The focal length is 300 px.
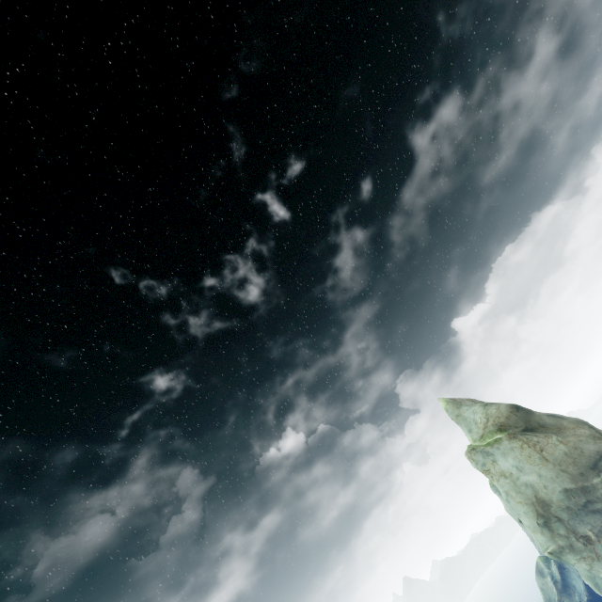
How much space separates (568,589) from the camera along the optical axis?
3791 cm

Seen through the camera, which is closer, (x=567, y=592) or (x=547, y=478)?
(x=547, y=478)

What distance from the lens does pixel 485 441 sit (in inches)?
1396

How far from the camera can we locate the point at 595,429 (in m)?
31.3

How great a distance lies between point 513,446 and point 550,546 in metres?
8.62

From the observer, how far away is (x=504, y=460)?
109ft

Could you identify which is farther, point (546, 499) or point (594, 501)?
point (546, 499)

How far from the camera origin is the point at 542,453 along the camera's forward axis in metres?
31.2

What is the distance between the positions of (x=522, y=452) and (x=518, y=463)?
1.16 m

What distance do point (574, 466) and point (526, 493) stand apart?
17.3ft

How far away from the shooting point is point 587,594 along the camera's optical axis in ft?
118

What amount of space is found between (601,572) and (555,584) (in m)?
20.2

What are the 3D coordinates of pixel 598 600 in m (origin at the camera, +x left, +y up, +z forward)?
(-35.20, -35.43, 35.59)

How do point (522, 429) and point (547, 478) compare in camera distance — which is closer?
point (547, 478)

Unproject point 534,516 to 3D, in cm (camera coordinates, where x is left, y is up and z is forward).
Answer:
(-2304, -2128, 2967)

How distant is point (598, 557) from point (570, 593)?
19608 mm

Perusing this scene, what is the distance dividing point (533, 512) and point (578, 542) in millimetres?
3425

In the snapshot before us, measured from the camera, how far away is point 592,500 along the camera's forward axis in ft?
91.3

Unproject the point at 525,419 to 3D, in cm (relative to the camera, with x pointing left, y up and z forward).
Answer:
(-2602, -1369, 3491)

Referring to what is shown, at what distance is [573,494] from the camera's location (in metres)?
28.5

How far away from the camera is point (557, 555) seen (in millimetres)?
27844
